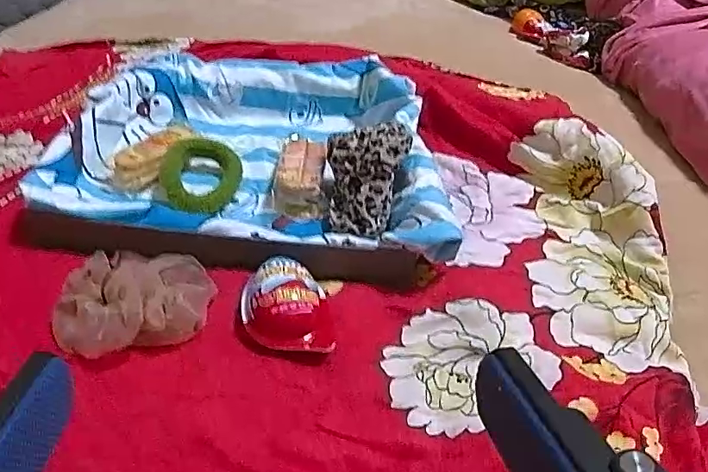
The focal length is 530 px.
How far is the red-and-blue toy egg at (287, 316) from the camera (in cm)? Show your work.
Real size ≈ 5.8 cm
Endpoints: (284, 352), (293, 260)
Size in the image = √((293 - 284)² + (352 - 260)²) = 92 px
Depth = focal length × real size / size in the image = 530 × 5.8 / 92 = 33.4 cm
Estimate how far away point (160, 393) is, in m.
0.284
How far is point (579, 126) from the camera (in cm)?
42.4
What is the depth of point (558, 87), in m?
0.659
